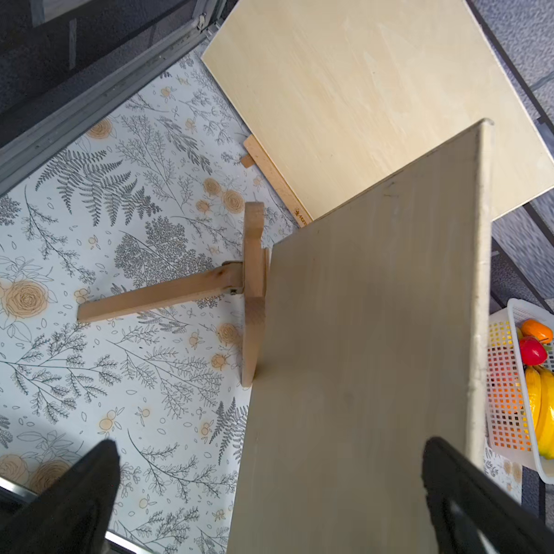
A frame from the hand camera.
The distance between the camera and the wooden easel at column 237, row 278 comes out to 25.5 cm.
With respect to the fingers, the wooden easel at column 237, row 278 is located on the left.
